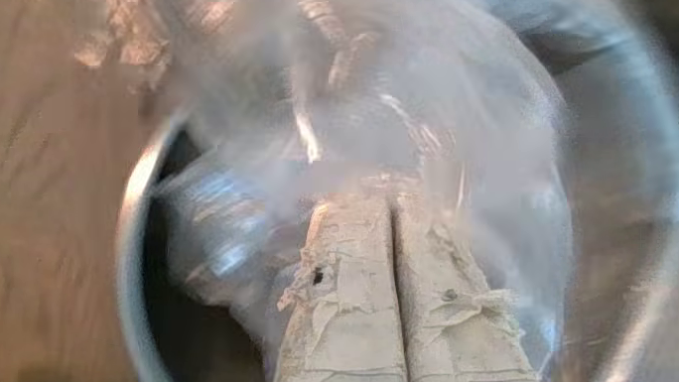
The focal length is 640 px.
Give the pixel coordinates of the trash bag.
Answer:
(378, 82)

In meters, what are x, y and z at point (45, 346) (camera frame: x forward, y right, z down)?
(0.501, -0.235, 0.125)

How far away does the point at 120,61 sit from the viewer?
1.458ft

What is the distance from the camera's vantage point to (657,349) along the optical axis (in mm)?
660

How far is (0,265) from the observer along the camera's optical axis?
47.3 centimetres

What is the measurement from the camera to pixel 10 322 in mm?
489

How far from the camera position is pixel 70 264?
48.3 cm

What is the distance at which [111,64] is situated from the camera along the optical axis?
444 mm

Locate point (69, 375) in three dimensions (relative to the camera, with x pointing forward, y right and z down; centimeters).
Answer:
(51.4, -22.1, 15.2)

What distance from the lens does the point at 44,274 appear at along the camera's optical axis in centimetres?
48.2

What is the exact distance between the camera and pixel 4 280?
47.7 centimetres
